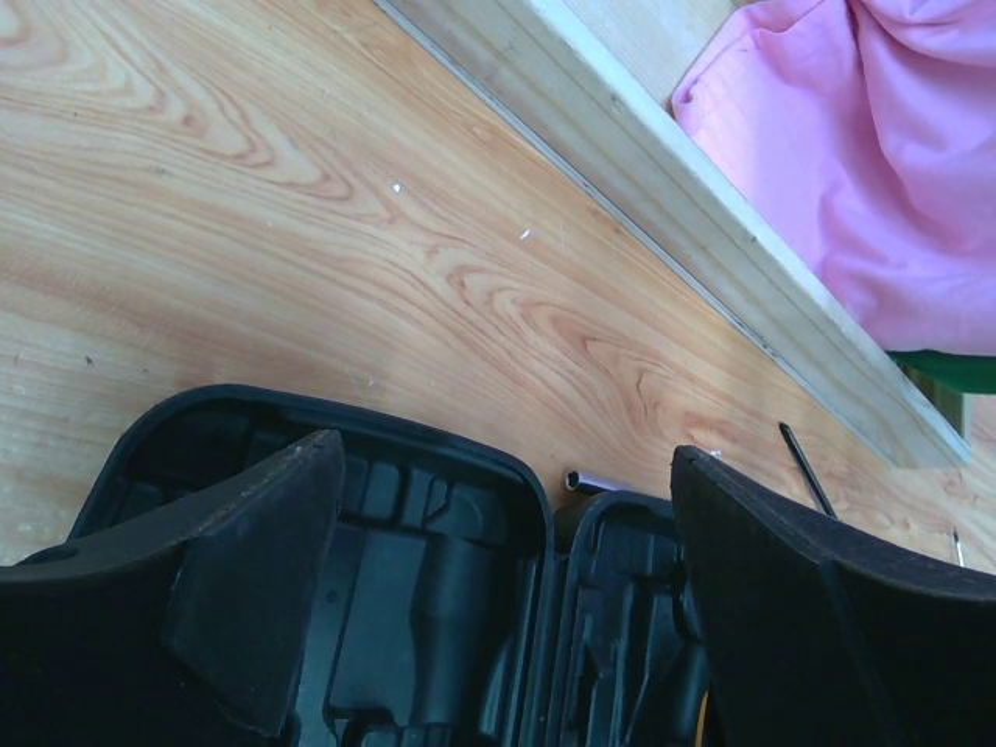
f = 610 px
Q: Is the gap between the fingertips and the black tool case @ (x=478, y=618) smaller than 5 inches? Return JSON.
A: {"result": true}
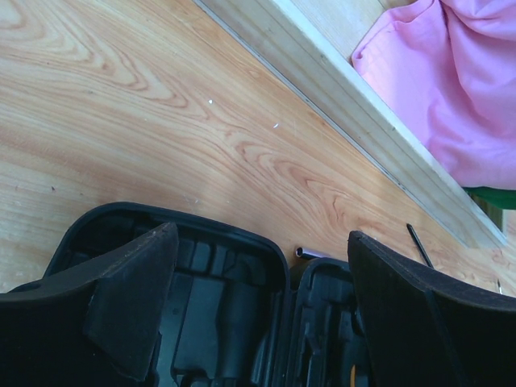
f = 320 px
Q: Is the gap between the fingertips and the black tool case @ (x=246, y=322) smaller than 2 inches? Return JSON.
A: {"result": false}
